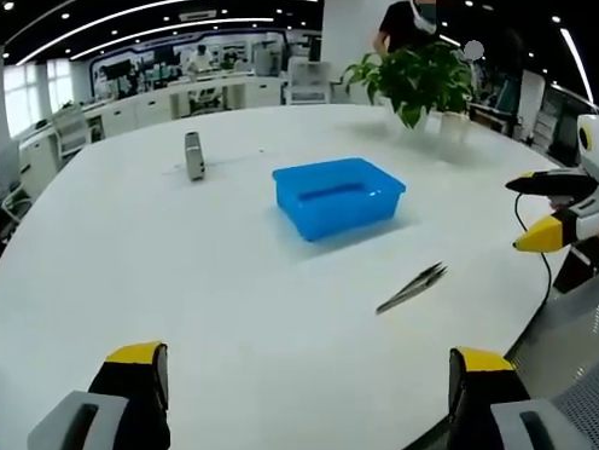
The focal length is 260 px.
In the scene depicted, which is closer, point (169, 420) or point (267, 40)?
point (169, 420)

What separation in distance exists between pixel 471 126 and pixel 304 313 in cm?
151.8

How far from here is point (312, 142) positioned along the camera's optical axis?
2.109 feet

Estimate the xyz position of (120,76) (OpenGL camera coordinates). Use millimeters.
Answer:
(-3718, 3000, -3585)

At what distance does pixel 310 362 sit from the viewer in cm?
19.7

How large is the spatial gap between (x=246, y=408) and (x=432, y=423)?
15.3cm

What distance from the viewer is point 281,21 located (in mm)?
4016

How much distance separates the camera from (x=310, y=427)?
0.491ft

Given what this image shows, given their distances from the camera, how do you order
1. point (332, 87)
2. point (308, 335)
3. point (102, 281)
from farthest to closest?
point (332, 87) > point (102, 281) > point (308, 335)

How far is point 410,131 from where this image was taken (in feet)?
2.248

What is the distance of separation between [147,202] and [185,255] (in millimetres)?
179

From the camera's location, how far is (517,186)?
0.249 meters

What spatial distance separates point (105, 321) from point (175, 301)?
0.093 m

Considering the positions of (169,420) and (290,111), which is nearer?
(169,420)

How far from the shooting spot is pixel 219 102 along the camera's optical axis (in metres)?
3.951

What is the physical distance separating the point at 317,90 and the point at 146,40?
4.164 meters

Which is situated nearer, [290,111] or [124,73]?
[290,111]

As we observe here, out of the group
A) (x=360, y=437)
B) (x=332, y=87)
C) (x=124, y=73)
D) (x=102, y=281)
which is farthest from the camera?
(x=124, y=73)

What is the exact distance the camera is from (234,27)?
390.8 cm

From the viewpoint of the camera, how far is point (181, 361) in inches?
7.44

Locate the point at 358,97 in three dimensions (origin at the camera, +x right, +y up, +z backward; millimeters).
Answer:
(631, 1402, -2498)

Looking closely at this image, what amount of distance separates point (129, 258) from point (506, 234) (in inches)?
23.72

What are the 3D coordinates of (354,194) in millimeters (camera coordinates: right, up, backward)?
(92, 52, -421)
